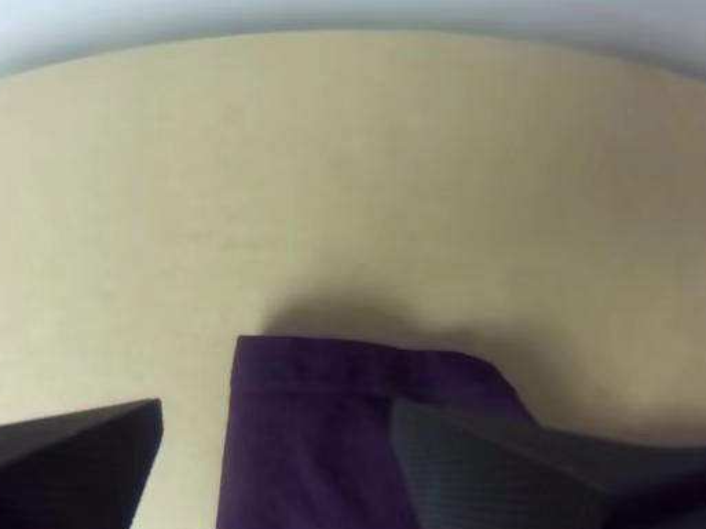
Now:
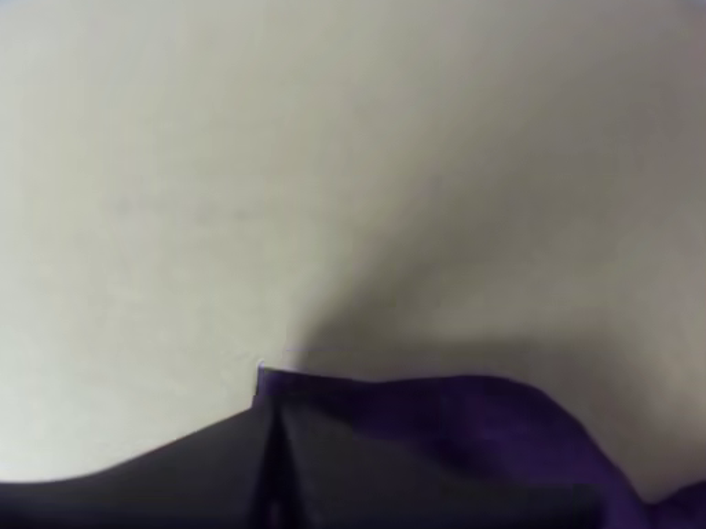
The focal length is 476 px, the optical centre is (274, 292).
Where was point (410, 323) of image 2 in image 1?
[374, 323]
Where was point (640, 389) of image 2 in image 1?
[556, 377]
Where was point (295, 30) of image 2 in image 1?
[299, 114]
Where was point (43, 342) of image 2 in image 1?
[106, 333]
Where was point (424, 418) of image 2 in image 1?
[383, 387]
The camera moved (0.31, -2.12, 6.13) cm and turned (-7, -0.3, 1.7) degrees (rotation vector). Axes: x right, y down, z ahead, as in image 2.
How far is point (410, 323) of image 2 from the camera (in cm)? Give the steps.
Same point in image 1: (374, 323)
Lens distortion: small
Corrected for the turn = (374, 323) rotated by (7, 0.3, -1.7) degrees = (377, 262)
Shift in y = 262 - 323 = -61 px
Pixels from centre = 262 - 292 = -30 px
Depth = (focal length * move down - pixels from centre * move ahead) / shift = (476 * (-2.12) - (-30) * 6.13) / (-61) = (-1009.12 - (-183.9)) / (-61) = -825.22 / (-61) = 13.5 cm
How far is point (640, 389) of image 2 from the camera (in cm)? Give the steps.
Same point in image 1: (556, 377)
Lens distortion: too large to triangulate
Estimated depth ~ 12.4 cm
